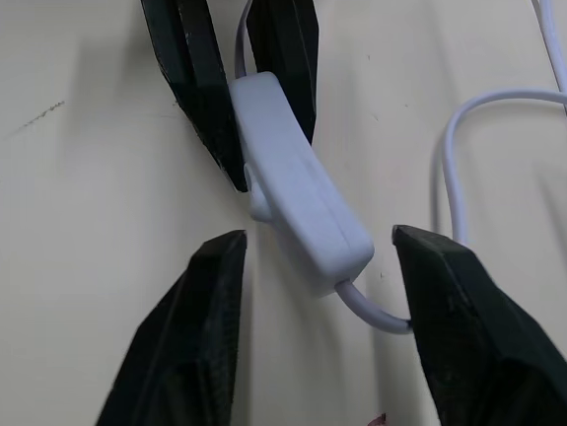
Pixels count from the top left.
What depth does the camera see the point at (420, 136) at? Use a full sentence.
From the lens, the point at (420, 136) is about 0.170 m away.
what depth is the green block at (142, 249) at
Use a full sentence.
No green block in view, so I can't say.
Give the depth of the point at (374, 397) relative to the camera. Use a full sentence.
Judging by eye, the point at (374, 397) is 0.126 m from the camera.
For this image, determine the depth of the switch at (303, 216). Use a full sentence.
From where the picture was taken, the switch at (303, 216) is about 0.090 m away.
